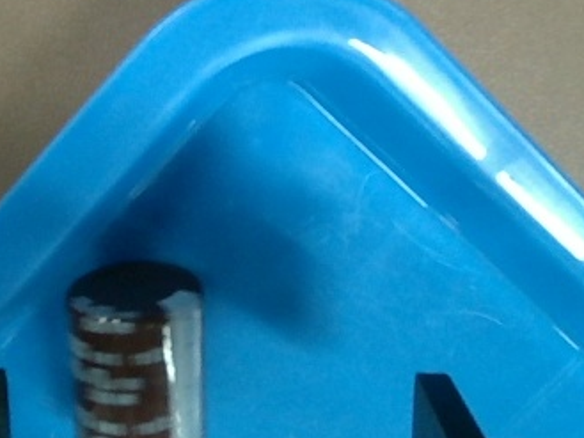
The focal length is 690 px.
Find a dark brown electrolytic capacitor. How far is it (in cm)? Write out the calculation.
Pixel: (137, 383)
Edges: (76, 386), (204, 384)
Size in pixels = √((204 - 76)² + (386 - 384)²) = 128 px
Physical size ≈ 2.6 cm
Distance = focal length · physical size / size in pixels = 690 · 2.6 / 128 = 14.0 cm
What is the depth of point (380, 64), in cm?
12.6
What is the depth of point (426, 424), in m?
0.14
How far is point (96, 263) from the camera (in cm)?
16.2
